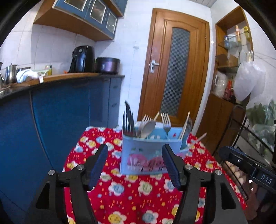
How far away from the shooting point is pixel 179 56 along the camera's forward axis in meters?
1.15

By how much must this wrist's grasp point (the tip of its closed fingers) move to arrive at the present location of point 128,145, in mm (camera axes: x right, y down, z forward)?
(-17, 26, 106)

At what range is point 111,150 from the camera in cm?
37.7

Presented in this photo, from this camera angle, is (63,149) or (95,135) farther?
(63,149)

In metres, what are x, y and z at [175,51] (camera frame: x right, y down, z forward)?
(0.520, -0.879, 1.120)

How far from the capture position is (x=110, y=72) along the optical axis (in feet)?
3.67

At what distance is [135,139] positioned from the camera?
0.23 meters

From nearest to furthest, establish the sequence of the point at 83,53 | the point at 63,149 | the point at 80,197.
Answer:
1. the point at 80,197
2. the point at 63,149
3. the point at 83,53

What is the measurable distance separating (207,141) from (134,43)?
5.090 ft

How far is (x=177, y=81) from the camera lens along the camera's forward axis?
1.28 m

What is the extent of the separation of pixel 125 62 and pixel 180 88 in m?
0.82

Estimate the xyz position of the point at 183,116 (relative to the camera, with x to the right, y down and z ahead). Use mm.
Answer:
(688, -22, 1432)

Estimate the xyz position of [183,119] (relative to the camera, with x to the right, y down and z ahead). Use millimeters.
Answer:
(694, 18, 1445)

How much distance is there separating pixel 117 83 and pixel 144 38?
2.423 feet

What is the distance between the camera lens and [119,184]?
0.23 m

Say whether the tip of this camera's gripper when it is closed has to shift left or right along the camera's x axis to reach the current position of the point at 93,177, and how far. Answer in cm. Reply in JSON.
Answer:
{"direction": "left", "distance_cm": 3.3}

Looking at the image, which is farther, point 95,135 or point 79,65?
point 79,65

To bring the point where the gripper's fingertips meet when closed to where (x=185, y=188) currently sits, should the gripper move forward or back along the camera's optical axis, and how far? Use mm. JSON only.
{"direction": "back", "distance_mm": 74}

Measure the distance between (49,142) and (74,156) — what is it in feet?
0.86

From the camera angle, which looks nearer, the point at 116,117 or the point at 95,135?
the point at 95,135

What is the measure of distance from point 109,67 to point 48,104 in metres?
0.89

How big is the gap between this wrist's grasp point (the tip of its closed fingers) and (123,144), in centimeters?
11.6

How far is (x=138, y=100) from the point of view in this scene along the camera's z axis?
149.2 centimetres

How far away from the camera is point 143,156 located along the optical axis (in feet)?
0.81

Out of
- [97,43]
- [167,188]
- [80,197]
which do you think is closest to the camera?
[80,197]

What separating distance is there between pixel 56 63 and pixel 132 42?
0.99 meters

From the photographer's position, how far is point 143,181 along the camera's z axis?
25.3 cm
